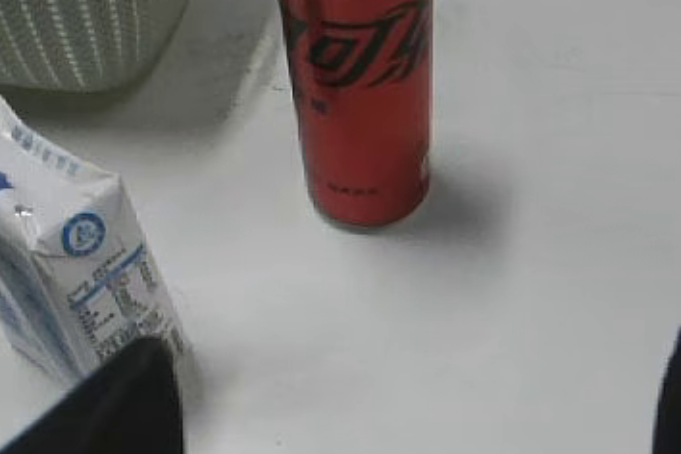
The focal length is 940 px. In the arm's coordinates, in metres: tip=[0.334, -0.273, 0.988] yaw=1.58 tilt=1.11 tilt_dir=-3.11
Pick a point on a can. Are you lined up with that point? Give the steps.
Can: pixel (358, 47)
Spot straight below the gripper: below the picture
Offset right in the picture ≈ -0.023 m
Offset up in the picture ≈ 0.188 m
Picture right, in the arm's axes = (cos(yaw), sin(yaw)) = (cos(1.58), sin(1.58)) = (-0.009, 1.000)
Picture up, in the arm's axes = (-sin(yaw), cos(yaw)) = (-1.000, -0.009)
Move = offset right * picture right + offset up * picture up = -0.023 * (-0.009, 1.000) + 0.188 * (-1.000, -0.009) = (-0.188, -0.025) m
Goal = tip + move = (0.334, -0.273) + (-0.188, -0.025) = (0.146, -0.298) m
Length of the move = sqrt((-0.188)^2 + (-0.025)^2) = 0.190 m
Lined up (within 0.02 m)? 0.190 >= 0.02, so no
